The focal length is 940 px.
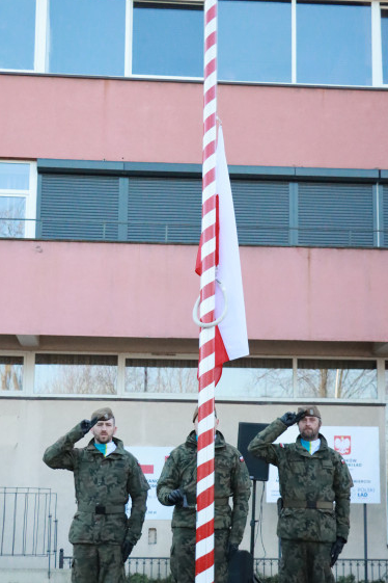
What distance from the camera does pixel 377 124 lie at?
1705 centimetres

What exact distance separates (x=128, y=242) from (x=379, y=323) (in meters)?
4.50

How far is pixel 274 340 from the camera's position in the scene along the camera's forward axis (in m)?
16.5

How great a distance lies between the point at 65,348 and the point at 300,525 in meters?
9.40

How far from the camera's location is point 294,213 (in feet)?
55.7

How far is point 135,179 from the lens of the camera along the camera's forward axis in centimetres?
1692

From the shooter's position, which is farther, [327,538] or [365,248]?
[365,248]

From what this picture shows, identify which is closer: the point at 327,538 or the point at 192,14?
the point at 327,538

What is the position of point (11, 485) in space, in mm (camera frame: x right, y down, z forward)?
(-3158, 3365, 16320)

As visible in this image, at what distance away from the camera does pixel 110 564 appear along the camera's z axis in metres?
7.80

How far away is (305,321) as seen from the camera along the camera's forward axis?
16094 millimetres

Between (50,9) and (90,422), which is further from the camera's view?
(50,9)

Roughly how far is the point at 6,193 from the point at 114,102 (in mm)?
2505

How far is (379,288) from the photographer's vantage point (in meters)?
16.1

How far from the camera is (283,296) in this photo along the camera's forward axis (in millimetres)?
16134

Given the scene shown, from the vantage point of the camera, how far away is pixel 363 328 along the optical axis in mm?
16006

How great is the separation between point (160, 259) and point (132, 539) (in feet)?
28.5

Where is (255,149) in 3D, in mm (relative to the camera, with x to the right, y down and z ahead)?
(1101, -2529, 16881)

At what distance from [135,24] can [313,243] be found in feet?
17.2

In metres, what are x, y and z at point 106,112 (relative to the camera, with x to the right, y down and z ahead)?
(-1.55, -3.16, 16.90)

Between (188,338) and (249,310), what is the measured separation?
1.15m
